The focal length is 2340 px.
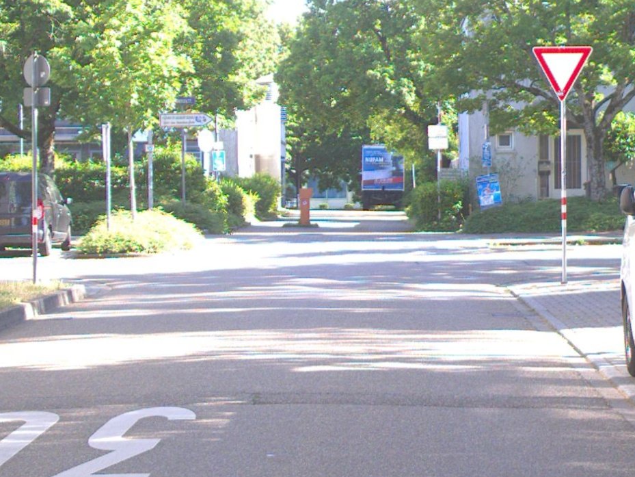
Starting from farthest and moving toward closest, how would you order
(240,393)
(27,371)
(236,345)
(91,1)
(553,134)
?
(553,134) > (91,1) > (236,345) > (27,371) > (240,393)

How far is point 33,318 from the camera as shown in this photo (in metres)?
24.8

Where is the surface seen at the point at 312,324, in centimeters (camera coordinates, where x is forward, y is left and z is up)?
(2323, 6, -84)

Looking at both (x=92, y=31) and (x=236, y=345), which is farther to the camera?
(x=92, y=31)

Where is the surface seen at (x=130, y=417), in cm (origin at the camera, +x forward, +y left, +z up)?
(1481, 117, -112)

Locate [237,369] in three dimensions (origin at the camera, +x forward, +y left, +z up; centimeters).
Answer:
(1806, 61, -100)

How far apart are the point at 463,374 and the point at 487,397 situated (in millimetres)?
1789

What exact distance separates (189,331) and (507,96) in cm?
4252

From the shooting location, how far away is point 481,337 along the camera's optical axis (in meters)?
21.5

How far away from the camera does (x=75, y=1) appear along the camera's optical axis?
54861 millimetres

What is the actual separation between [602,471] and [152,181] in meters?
50.9

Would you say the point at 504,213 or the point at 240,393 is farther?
the point at 504,213

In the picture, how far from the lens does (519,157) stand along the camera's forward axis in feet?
227

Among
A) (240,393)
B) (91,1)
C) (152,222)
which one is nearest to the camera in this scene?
(240,393)

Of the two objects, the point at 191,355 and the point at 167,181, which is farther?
the point at 167,181

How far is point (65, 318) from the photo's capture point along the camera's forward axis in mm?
25317

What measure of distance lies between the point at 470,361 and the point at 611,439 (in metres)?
5.35

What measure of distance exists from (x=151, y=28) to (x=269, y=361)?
1283 inches

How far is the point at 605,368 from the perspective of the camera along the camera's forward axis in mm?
18840

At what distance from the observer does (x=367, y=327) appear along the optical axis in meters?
22.8

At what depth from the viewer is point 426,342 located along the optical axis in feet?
69.1

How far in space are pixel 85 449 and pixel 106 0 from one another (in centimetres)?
4500

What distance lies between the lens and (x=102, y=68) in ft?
166
